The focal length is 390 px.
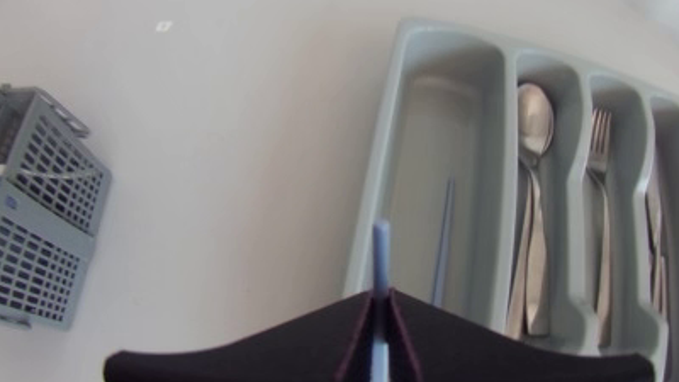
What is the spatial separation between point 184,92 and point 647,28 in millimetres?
575

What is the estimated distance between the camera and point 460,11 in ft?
1.190

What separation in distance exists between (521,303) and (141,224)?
0.955ft

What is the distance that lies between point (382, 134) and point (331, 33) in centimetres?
16.8

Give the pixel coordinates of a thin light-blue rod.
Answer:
(382, 245)

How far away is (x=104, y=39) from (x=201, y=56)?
0.528ft

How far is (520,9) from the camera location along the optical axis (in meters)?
0.366

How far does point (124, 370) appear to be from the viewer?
0.044 metres

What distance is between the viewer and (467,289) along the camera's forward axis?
0.796ft

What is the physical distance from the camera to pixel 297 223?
27.5 cm

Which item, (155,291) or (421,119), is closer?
(155,291)

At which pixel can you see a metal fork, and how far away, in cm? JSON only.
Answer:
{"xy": [601, 141], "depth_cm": 27.4}

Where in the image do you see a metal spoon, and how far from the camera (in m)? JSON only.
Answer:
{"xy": [532, 126], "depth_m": 0.273}

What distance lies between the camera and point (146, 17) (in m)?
0.387

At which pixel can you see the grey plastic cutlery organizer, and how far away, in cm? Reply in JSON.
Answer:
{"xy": [387, 133], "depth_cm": 23.7}

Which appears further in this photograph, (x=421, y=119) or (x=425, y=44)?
(x=421, y=119)

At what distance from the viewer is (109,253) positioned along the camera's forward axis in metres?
0.271

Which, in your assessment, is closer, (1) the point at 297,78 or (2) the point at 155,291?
(2) the point at 155,291

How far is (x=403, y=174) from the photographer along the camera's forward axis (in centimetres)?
28.4

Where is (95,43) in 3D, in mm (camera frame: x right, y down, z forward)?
(-302, -178, 378)

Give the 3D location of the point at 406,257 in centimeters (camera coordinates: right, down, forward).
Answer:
(4.6, 4.6, 25.9)
